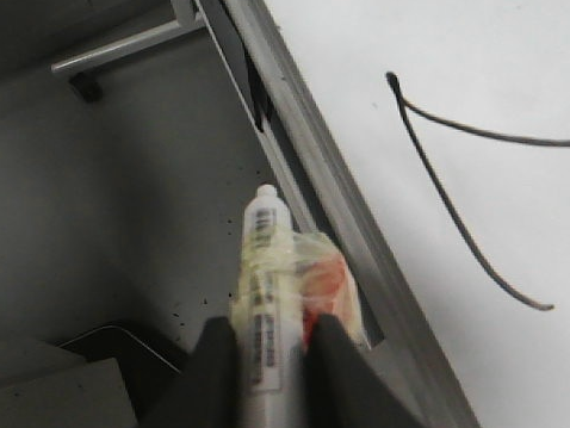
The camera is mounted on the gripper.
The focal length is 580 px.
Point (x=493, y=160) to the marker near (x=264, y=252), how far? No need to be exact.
0.12 m
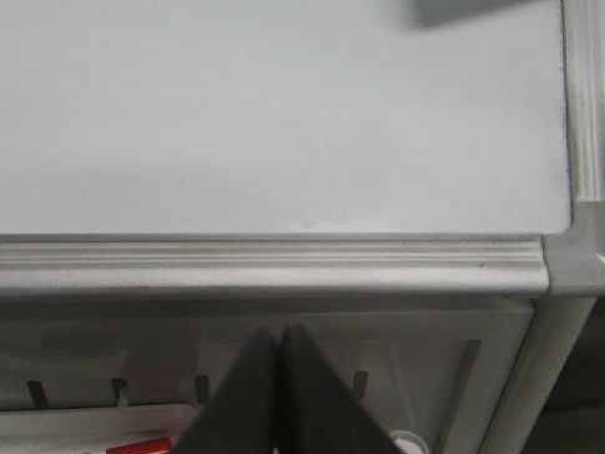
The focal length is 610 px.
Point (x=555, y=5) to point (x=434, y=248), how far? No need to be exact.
0.10 m
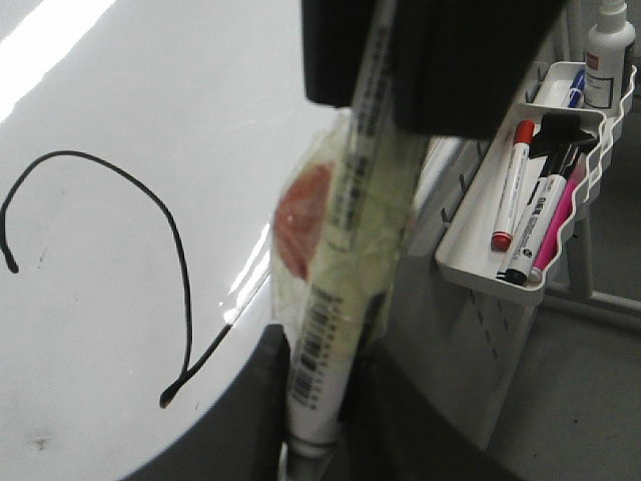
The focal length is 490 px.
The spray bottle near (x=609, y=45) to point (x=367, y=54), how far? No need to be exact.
0.50 m
